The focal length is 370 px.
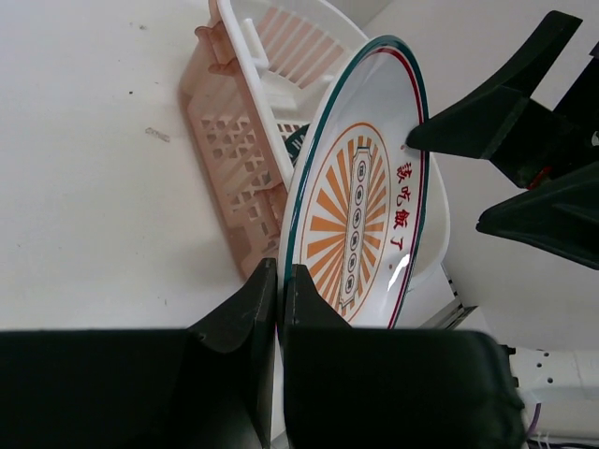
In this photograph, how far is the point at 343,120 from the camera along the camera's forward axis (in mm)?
177

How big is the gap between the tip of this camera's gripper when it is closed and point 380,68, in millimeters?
113

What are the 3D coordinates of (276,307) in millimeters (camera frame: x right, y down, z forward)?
(-7, 25, 116)

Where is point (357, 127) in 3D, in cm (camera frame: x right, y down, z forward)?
(3.0, -5.3, 19.2)

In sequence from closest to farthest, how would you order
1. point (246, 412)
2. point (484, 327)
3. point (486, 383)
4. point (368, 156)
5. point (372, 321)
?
point (486, 383)
point (246, 412)
point (368, 156)
point (372, 321)
point (484, 327)

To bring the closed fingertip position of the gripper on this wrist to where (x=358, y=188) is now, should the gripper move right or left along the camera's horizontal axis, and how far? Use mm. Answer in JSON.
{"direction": "right", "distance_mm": 40}

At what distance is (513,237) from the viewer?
188mm

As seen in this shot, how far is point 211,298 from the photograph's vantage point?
16.52 inches

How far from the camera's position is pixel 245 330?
7.9 centimetres

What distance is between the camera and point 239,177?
0.397 metres

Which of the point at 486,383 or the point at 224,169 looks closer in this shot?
the point at 486,383

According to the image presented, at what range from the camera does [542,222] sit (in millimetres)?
184

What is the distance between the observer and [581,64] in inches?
25.33

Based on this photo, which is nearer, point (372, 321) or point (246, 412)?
point (246, 412)

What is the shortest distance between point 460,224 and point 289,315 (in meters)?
0.831

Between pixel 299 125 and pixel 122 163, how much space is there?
311mm

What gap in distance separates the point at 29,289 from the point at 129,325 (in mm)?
89

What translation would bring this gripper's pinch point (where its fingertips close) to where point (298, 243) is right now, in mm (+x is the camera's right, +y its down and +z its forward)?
(5, -10, 9)

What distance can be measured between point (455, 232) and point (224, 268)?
604mm

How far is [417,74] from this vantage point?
0.706 ft

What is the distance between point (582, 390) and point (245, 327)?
1.771ft

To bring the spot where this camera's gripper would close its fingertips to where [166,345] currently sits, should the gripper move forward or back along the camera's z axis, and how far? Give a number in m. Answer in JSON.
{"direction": "back", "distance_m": 0.114}

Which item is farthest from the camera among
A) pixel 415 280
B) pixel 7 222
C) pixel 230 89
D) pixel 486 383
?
pixel 415 280

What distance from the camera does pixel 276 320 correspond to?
0.115 metres

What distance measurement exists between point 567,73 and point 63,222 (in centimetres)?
82.3

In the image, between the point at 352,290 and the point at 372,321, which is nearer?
the point at 352,290

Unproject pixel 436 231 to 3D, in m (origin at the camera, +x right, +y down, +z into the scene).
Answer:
(0.190, 0.005, 0.507)
